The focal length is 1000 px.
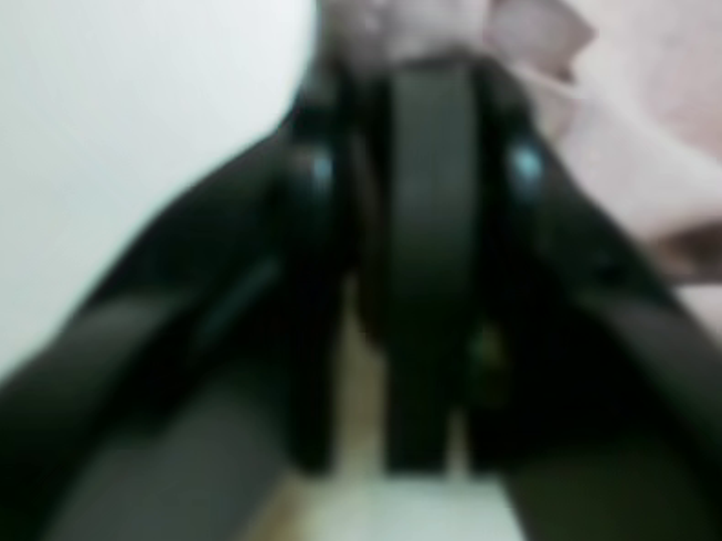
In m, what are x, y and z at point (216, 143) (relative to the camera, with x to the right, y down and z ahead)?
(-0.026, -0.023, 0.178)

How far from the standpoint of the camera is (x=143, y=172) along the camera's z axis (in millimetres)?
177

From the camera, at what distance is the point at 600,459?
8.2 cm

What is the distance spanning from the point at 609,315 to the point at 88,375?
0.040m

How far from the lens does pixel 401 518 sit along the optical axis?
0.173 meters

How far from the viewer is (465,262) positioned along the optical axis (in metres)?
0.098

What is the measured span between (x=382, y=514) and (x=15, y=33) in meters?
0.107

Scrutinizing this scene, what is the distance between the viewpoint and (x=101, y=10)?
7.06 inches

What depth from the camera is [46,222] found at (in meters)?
0.174

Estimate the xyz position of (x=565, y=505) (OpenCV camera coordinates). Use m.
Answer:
(0.018, 0.021, 0.090)

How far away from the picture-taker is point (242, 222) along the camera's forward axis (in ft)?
0.300

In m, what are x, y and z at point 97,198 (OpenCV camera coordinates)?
(-0.046, -0.013, 0.176)

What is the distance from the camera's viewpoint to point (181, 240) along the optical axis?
90mm

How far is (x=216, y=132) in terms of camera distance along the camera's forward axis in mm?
179
